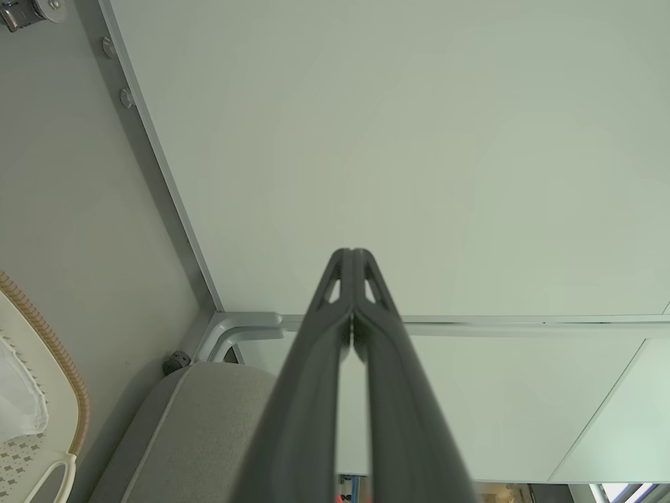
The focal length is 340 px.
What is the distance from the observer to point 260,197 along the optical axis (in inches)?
28.07

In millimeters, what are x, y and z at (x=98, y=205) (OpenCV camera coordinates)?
(-429, -85, 614)

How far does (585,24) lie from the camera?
46.2 cm

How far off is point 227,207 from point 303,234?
174 millimetres

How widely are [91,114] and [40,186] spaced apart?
0.555 feet

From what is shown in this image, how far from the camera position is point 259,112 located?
0.604 metres

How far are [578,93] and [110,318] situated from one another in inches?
35.83

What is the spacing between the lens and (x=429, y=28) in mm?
496

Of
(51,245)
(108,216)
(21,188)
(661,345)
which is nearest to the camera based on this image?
(21,188)

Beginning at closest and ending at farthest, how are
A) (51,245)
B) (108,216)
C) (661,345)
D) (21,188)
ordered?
(21,188) → (51,245) → (108,216) → (661,345)

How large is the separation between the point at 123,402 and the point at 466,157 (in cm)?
81.7

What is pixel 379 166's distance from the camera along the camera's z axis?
64.5 cm

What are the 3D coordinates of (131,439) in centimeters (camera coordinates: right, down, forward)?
(-36.6, 34.0, 61.5)

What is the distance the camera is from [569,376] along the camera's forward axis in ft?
3.132

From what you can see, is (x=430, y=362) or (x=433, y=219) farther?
(x=430, y=362)

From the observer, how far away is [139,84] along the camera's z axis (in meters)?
0.593

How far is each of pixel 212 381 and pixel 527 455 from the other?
4.031ft

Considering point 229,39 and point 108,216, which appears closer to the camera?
point 229,39

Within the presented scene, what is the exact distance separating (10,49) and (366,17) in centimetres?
51.0

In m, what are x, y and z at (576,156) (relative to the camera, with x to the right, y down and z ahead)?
(0.433, -0.169, 0.581)

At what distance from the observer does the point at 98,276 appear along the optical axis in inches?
24.21

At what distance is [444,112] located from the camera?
0.568 metres

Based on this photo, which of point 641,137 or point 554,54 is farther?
point 641,137
